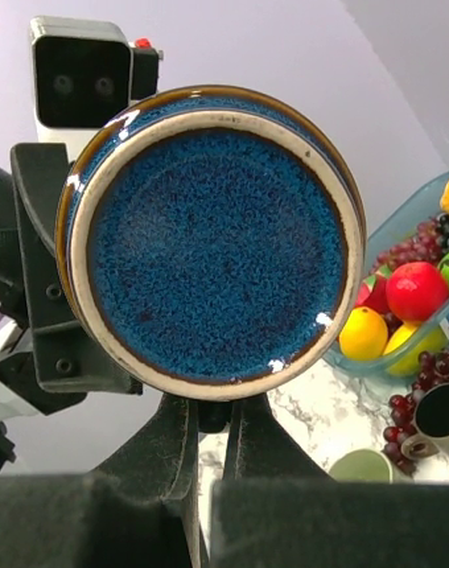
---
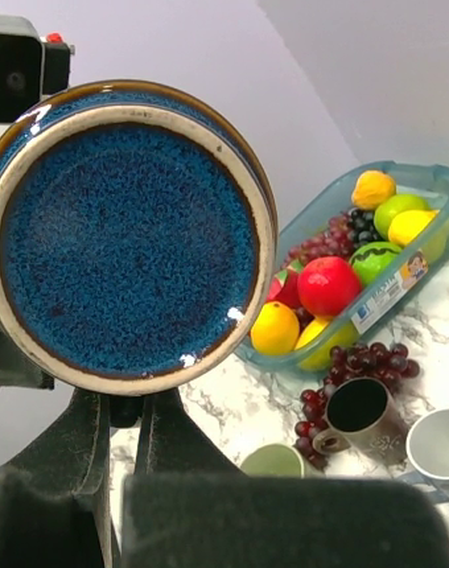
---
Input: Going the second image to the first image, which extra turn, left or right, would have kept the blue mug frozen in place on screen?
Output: right
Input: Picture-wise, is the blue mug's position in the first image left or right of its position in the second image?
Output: right
